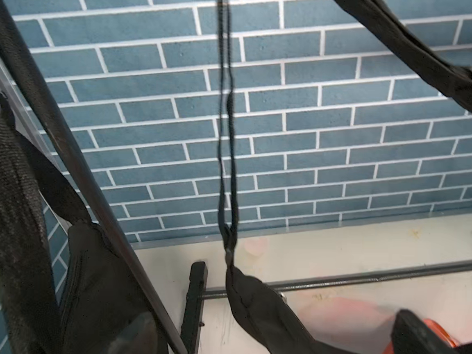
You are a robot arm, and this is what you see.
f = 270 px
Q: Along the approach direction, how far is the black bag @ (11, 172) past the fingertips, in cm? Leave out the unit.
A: 6.2
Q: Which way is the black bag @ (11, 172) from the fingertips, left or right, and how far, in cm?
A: left 13.6
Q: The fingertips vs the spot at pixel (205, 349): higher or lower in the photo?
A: higher
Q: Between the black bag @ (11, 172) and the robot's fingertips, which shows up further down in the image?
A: the robot's fingertips
